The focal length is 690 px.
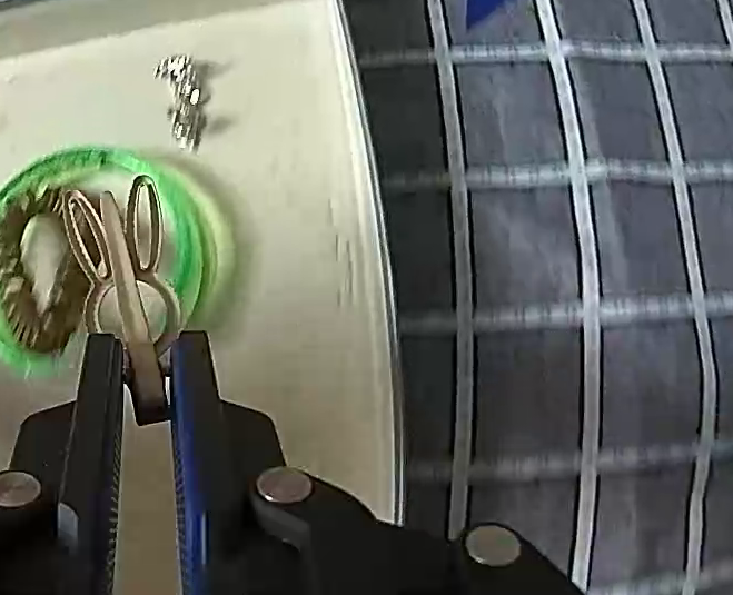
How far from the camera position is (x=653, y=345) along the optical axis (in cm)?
19.9

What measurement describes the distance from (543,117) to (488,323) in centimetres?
6.8

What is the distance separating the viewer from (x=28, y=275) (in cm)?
19.6

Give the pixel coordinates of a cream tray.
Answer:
(363,205)

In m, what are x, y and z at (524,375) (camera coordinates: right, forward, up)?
(0.048, 0.201, -0.024)

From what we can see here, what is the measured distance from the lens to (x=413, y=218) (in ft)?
0.69

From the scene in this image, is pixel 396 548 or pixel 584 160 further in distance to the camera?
pixel 584 160

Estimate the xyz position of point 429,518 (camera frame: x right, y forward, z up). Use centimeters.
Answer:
(2.2, 19.4, -6.4)

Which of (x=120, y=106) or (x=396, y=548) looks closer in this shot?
(x=396, y=548)

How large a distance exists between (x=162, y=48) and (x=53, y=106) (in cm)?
4.5

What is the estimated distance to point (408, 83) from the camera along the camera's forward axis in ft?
0.71

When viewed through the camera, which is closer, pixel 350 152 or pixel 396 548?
pixel 396 548

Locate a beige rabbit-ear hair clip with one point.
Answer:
(120, 255)

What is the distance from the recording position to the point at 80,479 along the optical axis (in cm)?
7.9

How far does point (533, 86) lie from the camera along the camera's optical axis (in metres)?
0.21

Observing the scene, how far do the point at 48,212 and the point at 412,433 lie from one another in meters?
0.13

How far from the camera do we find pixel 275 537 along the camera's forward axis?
80mm

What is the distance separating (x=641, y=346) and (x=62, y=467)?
0.17m

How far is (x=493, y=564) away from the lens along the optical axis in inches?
3.02

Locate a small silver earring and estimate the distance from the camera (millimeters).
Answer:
(186, 92), 214 millimeters
